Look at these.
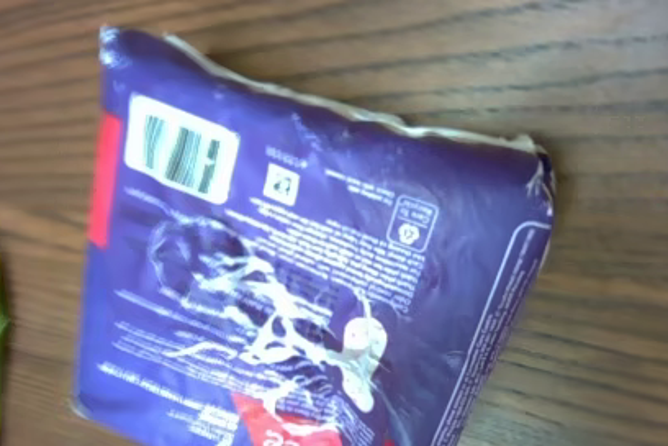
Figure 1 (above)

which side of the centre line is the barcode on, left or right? left
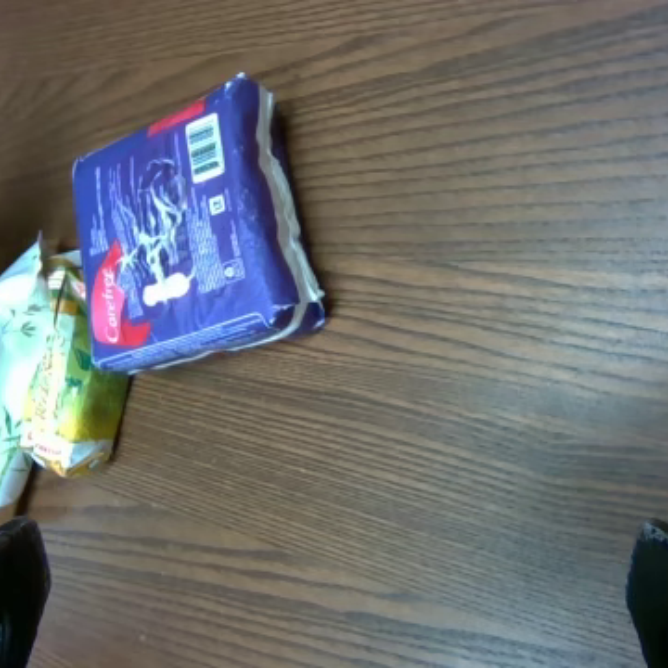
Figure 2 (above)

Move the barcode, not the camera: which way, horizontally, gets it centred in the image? right
